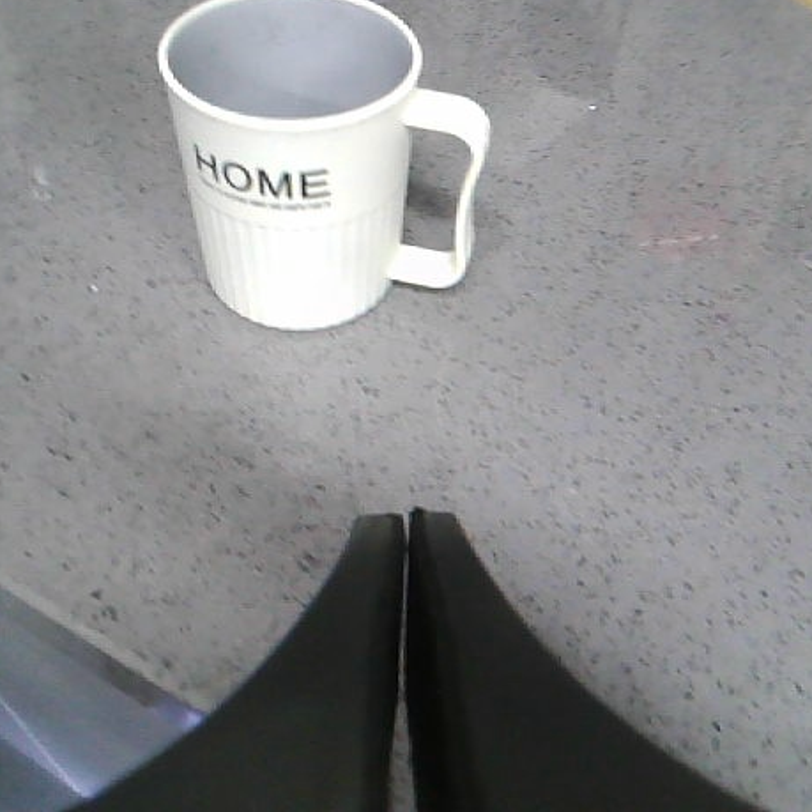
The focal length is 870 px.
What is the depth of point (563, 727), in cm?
6.5
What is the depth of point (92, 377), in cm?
31.7
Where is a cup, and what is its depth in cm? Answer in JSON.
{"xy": [296, 99], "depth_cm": 34.0}
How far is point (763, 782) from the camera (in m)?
0.237
